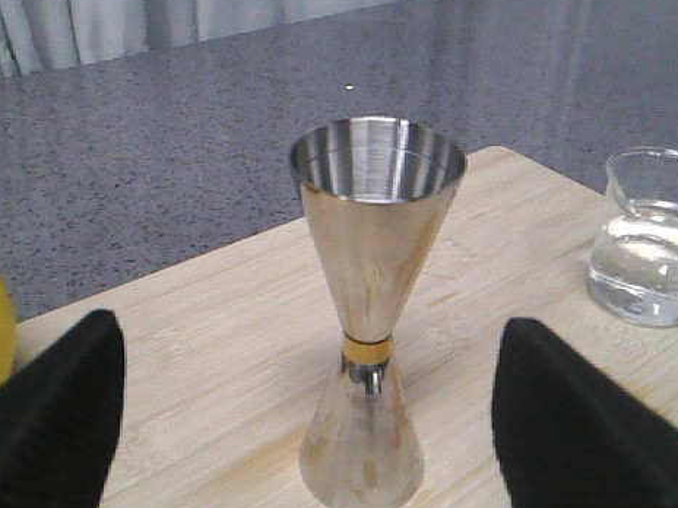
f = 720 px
Is the jigger seen at (377, 180) within 0.045 m of the gripper's line of approach? (Y/N)
Y
Robot self-check: advance 0.05 m in gripper direction; still short of the jigger seen at (377, 180)? (Y/N)
Y
